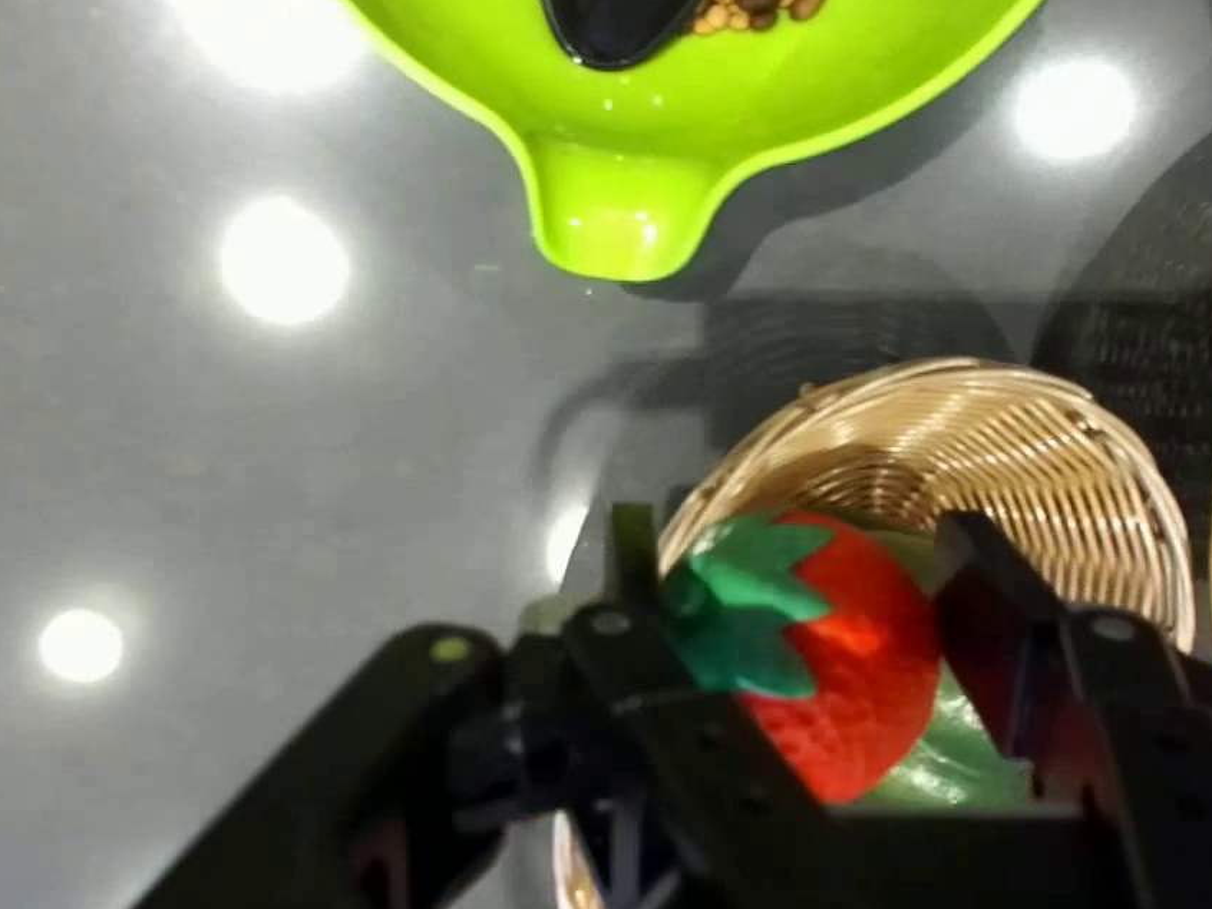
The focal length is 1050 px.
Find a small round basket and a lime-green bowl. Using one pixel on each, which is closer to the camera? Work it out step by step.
Small round basket: at (940, 435), depth ≈ 30.6 cm
Lime-green bowl: at (634, 145), depth ≈ 25.7 cm
Compare the depths: 25.7 < 30.6
Closer to the camera: lime-green bowl
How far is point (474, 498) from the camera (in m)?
0.327
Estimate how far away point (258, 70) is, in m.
0.289
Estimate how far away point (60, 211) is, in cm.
29.6
